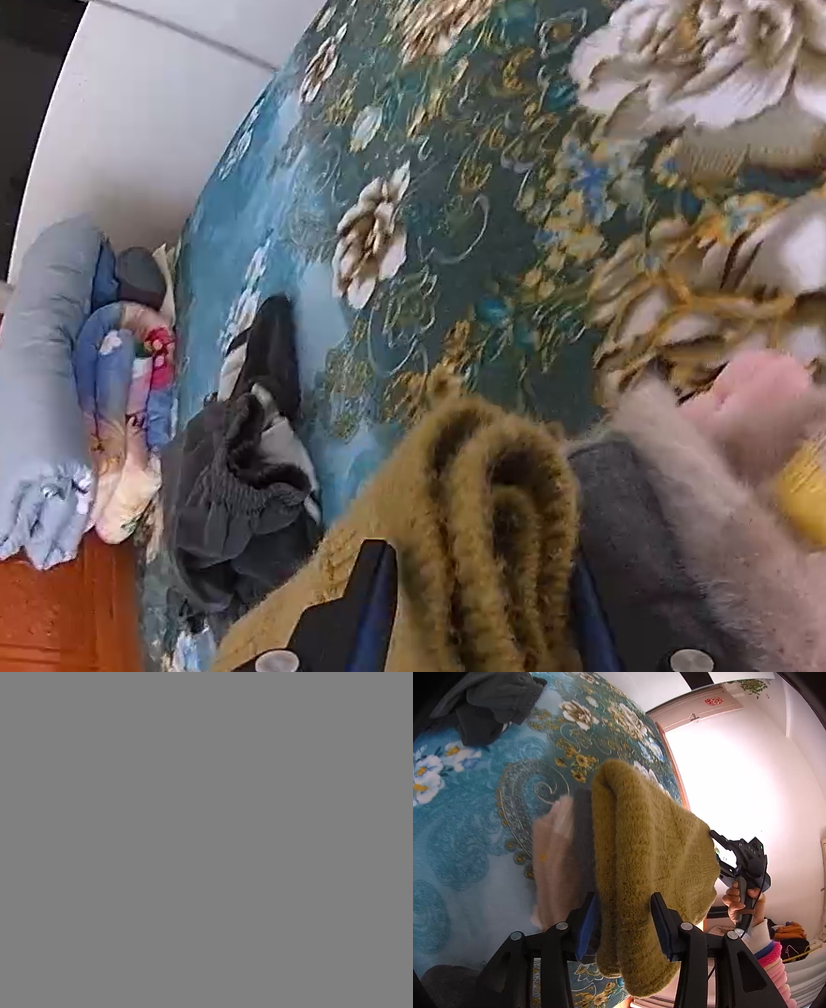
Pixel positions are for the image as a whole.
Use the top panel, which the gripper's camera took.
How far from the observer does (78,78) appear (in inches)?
52.97

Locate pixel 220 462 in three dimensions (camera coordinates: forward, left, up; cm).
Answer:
(53.5, 19.0, -11.9)

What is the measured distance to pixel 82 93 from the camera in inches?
54.23

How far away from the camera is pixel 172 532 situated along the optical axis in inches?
21.32

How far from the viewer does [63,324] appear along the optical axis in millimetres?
1122

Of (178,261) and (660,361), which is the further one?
(178,261)

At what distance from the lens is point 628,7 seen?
399 mm

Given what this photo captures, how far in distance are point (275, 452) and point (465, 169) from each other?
1.112 feet

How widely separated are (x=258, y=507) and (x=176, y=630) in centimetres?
63.5

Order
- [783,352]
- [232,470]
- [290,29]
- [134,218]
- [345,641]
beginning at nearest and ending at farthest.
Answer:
1. [345,641]
2. [783,352]
3. [232,470]
4. [290,29]
5. [134,218]

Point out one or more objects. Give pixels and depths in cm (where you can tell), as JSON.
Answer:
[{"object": "quilt", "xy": [59, 403], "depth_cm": 99.6}, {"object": "wooden headboard", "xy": [3, 657]}, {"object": "teal floral cover", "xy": [762, 46], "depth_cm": 29.0}]

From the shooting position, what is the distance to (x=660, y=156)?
345mm

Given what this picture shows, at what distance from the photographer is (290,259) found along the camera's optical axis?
806 mm

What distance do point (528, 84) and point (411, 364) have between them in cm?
27.2

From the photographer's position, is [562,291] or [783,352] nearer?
[783,352]

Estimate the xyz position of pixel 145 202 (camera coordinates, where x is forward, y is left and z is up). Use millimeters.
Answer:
(1683, 862, 443)

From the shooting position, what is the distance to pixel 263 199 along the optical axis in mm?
1010

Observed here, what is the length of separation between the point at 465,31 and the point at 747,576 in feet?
2.06
